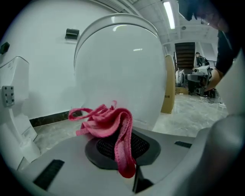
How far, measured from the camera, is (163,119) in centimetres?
45.0

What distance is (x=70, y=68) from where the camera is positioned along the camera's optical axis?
1.589 feet

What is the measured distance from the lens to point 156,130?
1.155ft

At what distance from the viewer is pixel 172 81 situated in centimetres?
46.6

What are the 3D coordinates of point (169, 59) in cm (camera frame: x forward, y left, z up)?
(42.8, -51.0, 40.8)

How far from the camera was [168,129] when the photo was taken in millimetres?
323

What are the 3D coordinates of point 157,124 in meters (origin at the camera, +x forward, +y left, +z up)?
(0.412, -0.309, -0.220)

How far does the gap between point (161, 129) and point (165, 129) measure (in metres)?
0.032

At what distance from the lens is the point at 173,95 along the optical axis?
0.495 m

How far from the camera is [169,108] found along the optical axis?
51.8 centimetres

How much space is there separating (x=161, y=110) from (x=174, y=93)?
0.746 feet

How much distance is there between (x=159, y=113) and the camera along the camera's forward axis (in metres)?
0.541

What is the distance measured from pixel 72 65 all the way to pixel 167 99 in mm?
1129

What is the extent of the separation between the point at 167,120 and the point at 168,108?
16.1 cm
